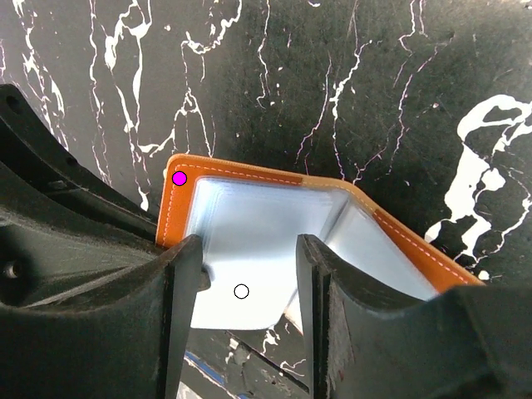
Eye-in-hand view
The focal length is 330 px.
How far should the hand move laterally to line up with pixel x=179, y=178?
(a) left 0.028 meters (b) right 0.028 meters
a

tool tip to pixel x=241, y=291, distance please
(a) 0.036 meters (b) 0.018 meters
a

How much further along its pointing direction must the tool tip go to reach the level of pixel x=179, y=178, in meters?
0.012 meters

